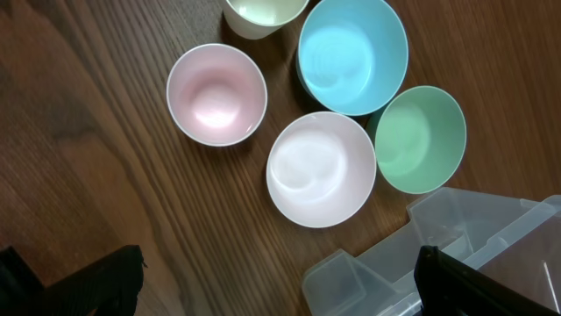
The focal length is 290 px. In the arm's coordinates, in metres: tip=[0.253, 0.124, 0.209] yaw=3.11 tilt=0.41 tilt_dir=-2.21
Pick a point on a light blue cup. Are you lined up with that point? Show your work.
Light blue cup: at (353, 52)
Going straight down, the gripper lands at: (231, 165)
Gap right in the picture ≈ 0.139 m
Gap up in the picture ≈ 0.126 m
Picture right, in the arm's axes = (cos(yaw), sin(yaw)) = (cos(3.11), sin(3.11)) = (-1.000, 0.032)
Picture up, in the arm's axes = (-sin(yaw), cos(yaw)) = (-0.032, -1.000)
Move = gap right · picture right + gap up · picture up = 0.139 · (-1.000, 0.032) + 0.126 · (-0.032, -1.000) = (-0.143, -0.122) m
Target = tip + move = (0.253, 0.124) + (-0.143, -0.122) = (0.110, 0.002) m
Length of the move = √((-0.143)² + (-0.122)²) = 0.188 m
Lined up (within 0.02 m)? 0.188 ≥ 0.02, so no
